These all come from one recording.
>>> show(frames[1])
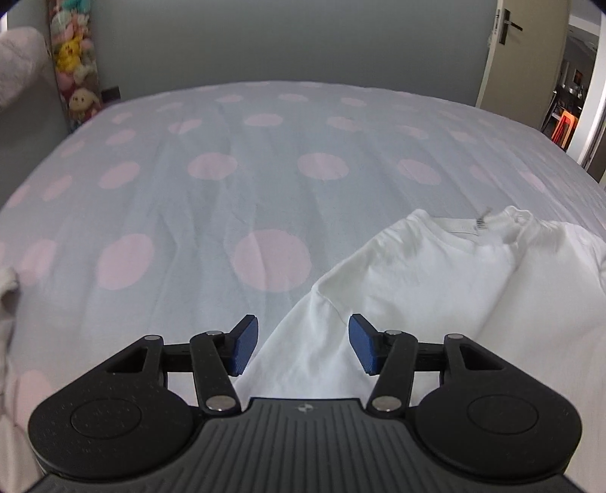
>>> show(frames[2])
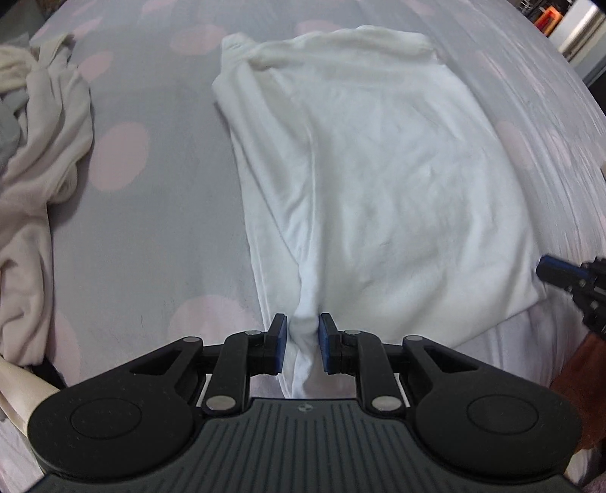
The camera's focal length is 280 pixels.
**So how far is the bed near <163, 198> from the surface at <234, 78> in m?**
Roughly 0.122 meters in a straight line.

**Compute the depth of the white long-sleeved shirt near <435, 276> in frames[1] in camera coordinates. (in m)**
0.244 meters from the camera.

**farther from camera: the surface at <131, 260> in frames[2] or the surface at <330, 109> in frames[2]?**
The surface at <330, 109> in frames[2] sits farther back.

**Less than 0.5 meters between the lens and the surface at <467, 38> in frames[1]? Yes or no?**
No

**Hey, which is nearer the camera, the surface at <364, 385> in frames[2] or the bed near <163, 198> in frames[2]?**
The surface at <364, 385> in frames[2] is the nearer one.

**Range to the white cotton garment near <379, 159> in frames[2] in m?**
Looks like 0.205 meters.

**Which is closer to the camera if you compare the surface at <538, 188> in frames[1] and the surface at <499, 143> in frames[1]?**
Closer: the surface at <538, 188> in frames[1]

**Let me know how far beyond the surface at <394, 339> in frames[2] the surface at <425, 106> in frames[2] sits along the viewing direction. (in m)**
It's 0.055 meters farther away.

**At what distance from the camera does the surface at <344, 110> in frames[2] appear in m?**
The depth is 0.215 meters.

